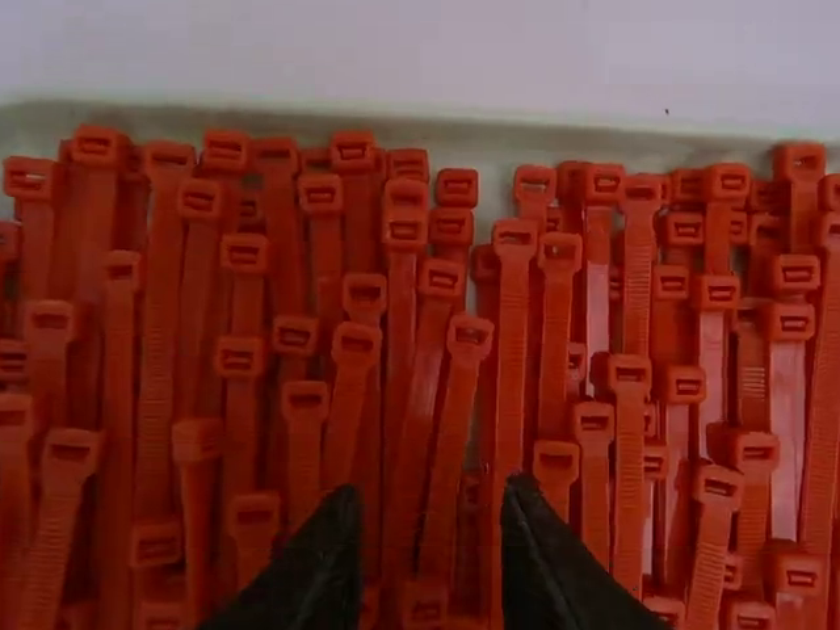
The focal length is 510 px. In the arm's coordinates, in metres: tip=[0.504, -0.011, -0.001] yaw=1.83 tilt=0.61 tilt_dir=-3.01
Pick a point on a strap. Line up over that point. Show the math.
Strap: at (197, 436)
Spot straight below the gripper: (430, 497)
Offset right in the picture ≈ -0.043 m
Offset up in the picture ≈ 0.013 m
Picture right, in the arm's axes = (cos(yaw), sin(yaw)) = (cos(1.83), sin(1.83)) = (-0.256, 0.967)
Picture up, in the arm's axes = (-sin(yaw), cos(yaw)) = (-0.967, -0.256)
Move = offset right * picture right + offset up * picture up = -0.043 * (-0.256, 0.967) + 0.013 * (-0.967, -0.256) = (-0.002, -0.045) m
Target = tip + move = (0.504, -0.011) + (-0.002, -0.045) = (0.502, -0.056) m
Length of the move = sqrt((-0.002)^2 + (-0.045)^2) = 0.045 m
Lined up to begin with (within 0.02 m)? 0.045 >= 0.02, so no
